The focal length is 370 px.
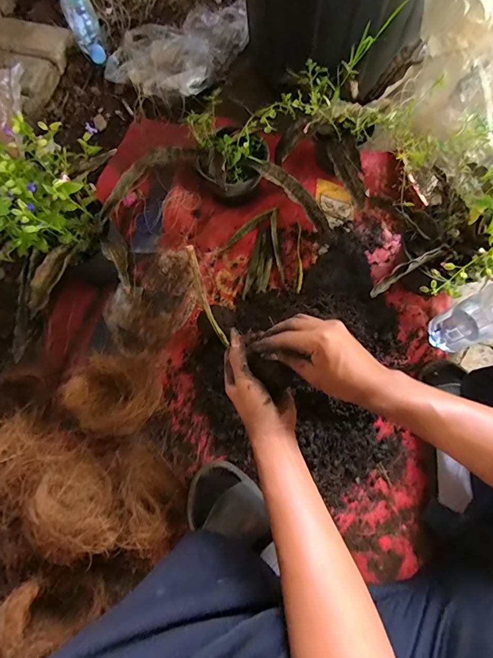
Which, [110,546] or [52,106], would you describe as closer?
[110,546]

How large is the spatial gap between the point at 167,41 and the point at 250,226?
1.712 ft

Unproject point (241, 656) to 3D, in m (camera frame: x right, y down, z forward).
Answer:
(-0.004, 0.233, 0.287)

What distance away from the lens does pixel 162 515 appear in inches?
21.20

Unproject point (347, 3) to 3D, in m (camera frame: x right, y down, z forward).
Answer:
(0.168, -0.539, 0.567)

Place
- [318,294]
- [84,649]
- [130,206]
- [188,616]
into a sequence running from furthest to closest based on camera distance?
[130,206], [318,294], [188,616], [84,649]

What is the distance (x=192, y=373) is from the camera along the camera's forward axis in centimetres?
65.0

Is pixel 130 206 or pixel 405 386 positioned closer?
pixel 405 386

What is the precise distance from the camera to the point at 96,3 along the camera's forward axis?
877mm

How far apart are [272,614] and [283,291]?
1.538 ft

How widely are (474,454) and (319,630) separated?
18.9 cm

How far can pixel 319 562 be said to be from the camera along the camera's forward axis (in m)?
0.337

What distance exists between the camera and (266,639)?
30.6cm

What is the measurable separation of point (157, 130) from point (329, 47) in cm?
38.0

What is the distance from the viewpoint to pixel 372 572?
0.561 meters

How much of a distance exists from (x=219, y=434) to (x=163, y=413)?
3.87 inches

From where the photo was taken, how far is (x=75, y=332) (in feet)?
2.306

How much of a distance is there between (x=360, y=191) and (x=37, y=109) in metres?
0.726

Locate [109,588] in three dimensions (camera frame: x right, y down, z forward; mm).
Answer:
(-193, 363, 556)

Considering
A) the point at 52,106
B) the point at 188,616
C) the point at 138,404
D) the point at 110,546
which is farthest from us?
the point at 52,106

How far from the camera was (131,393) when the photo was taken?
607 mm

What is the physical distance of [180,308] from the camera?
2.214 feet

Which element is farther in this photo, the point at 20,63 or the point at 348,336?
the point at 20,63
